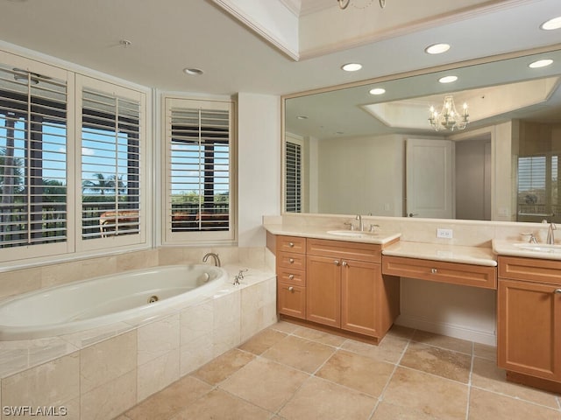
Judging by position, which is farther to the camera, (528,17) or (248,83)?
(248,83)

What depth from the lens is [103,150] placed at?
2.88 m

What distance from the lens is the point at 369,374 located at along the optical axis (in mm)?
2209

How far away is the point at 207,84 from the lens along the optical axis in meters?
3.14

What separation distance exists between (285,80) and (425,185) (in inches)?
63.5

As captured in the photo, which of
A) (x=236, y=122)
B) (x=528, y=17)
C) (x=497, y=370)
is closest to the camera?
(x=528, y=17)

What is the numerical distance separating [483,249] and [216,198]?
100 inches

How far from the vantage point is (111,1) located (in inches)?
69.8

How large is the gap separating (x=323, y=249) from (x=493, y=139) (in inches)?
64.3

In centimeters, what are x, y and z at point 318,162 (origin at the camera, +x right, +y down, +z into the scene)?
(42, -52, 344)

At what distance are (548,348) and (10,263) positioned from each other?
12.0 feet

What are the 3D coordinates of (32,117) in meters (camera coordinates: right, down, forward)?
(-1.88, -0.70, 2.40)

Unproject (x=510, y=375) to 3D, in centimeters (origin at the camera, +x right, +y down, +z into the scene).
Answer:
(153, 110, 209)

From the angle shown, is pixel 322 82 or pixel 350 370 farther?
pixel 322 82

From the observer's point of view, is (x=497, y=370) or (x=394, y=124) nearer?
(x=497, y=370)

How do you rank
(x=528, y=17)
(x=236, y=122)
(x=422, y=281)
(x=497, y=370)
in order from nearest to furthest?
(x=528, y=17)
(x=497, y=370)
(x=422, y=281)
(x=236, y=122)

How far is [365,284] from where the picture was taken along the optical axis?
2.59 m

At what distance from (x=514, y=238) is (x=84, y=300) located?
3.44 metres

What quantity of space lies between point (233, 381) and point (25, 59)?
110 inches

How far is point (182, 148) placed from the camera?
340cm

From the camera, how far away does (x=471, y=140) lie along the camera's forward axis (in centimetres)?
261

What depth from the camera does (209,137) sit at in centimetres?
345

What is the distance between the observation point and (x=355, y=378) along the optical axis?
216 centimetres
